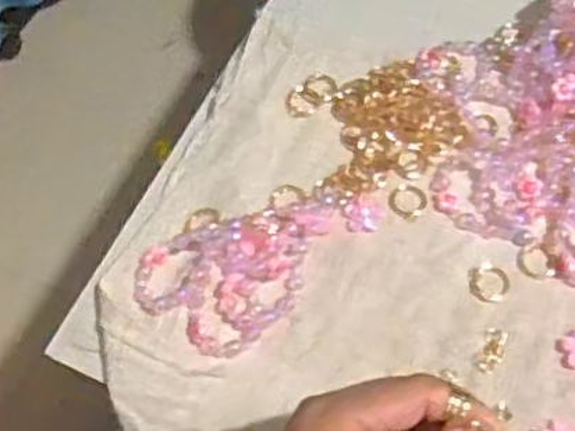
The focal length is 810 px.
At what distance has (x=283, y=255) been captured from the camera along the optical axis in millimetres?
481

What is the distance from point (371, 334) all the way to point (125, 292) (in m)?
0.15

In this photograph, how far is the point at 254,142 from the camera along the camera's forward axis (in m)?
0.52

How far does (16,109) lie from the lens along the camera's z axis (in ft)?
4.38

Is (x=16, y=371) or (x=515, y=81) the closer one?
(x=515, y=81)

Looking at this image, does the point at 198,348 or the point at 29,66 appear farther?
the point at 29,66

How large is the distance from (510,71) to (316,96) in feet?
0.42

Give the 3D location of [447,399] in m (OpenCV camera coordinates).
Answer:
(0.067, 0.077, 0.336)

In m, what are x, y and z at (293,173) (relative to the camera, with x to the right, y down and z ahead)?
(0.004, -0.027, 0.515)

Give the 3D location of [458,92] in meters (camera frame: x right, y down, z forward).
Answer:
(0.113, -0.081, 0.529)

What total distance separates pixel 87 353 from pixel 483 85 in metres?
0.30

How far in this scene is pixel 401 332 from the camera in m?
0.47

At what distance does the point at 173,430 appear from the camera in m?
0.45

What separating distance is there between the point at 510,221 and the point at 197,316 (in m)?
0.20

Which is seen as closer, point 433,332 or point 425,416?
point 425,416

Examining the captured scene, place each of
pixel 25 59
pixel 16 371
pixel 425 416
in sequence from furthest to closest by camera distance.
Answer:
pixel 25 59, pixel 16 371, pixel 425 416

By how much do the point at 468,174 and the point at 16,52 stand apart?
92.2cm

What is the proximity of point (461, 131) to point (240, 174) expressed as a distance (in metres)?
0.14

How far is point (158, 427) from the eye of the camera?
451mm

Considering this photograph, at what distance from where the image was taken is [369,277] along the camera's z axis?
1.586 feet

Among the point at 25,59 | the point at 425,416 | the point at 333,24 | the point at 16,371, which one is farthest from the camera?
the point at 25,59

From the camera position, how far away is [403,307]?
475mm

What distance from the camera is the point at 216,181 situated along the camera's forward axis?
1.677 feet
